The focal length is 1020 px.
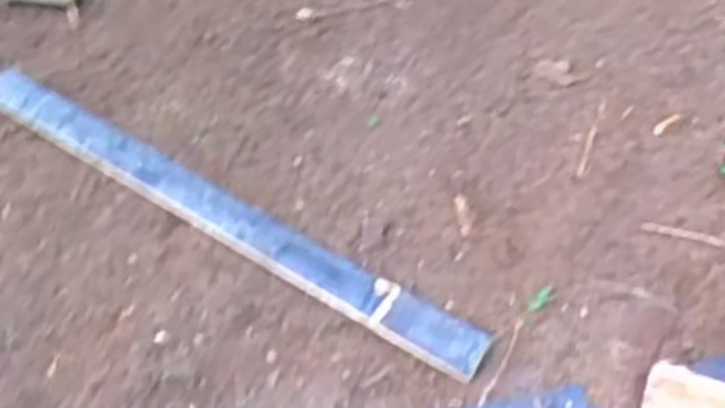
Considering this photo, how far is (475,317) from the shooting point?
73.3cm

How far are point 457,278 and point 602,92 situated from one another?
0.808ft

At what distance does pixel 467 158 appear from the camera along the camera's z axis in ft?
2.746

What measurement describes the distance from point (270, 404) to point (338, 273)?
0.357 ft

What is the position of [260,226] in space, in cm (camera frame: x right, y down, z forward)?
(-7.6, 1.7, 76.6)

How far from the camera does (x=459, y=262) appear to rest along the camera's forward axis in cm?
76.3

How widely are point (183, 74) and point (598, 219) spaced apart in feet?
1.249

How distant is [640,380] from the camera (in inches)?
21.40

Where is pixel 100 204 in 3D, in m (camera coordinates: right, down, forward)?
(-0.204, 0.000, 0.797)

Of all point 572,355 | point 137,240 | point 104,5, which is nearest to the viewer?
point 572,355

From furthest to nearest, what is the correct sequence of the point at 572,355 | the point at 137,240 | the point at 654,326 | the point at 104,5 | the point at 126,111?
the point at 104,5 → the point at 126,111 → the point at 137,240 → the point at 572,355 → the point at 654,326

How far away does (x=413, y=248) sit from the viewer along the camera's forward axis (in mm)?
769

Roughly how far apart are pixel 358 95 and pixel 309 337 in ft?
0.841

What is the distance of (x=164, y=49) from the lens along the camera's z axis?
0.940 meters

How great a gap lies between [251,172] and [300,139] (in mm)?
56

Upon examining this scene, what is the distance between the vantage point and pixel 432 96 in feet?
2.921

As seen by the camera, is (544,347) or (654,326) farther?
(544,347)

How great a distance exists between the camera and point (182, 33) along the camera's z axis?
0.952m

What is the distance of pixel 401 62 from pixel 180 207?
9.90 inches

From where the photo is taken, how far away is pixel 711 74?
35.82 inches

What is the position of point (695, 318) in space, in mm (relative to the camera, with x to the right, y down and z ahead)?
(238, 82, 729)

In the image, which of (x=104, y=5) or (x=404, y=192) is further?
(x=104, y=5)

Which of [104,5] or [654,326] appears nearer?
[654,326]
